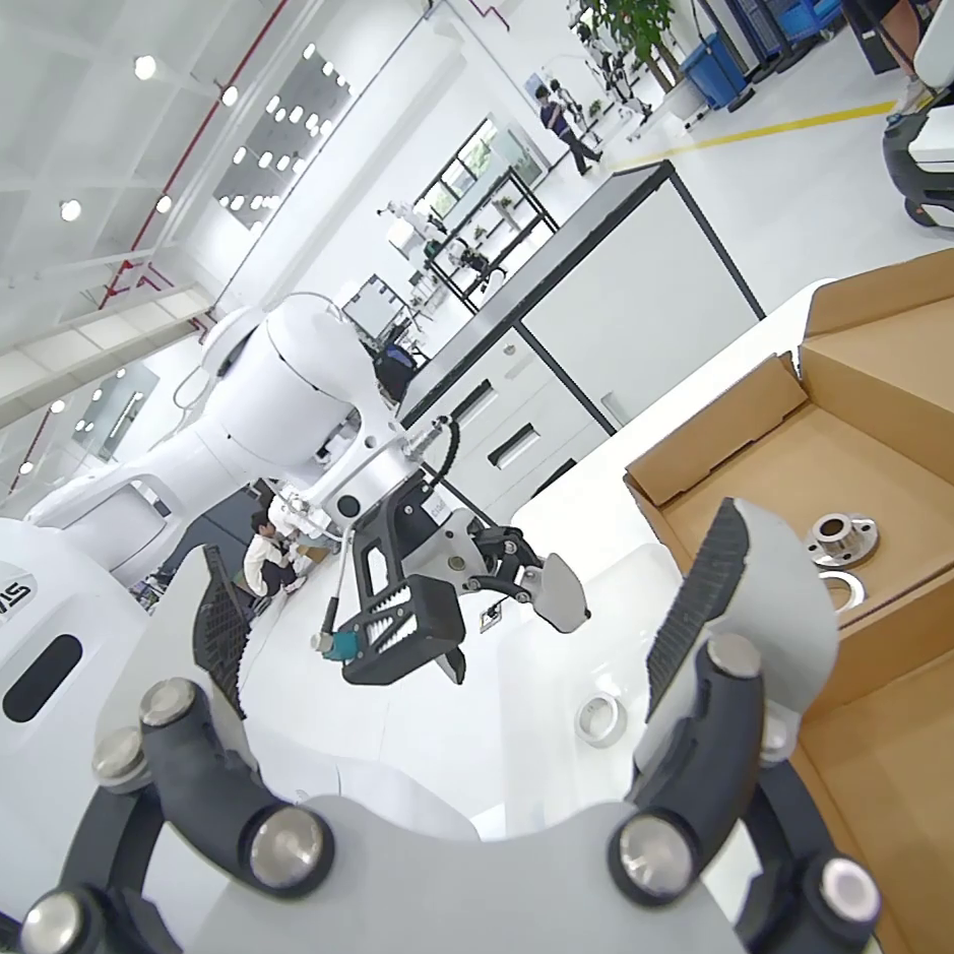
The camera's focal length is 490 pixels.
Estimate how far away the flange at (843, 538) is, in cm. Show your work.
Physical size ≈ 4.7 cm
Endpoints: (843, 513), (843, 569)
Size in the image = 569 - 513 = 56 px
Distance from the camera = focal length · physical size / size in the image = 490 · 4.7 / 56 = 41.1 cm
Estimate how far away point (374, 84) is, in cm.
506.6
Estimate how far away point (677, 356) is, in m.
0.968
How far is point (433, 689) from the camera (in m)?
2.142
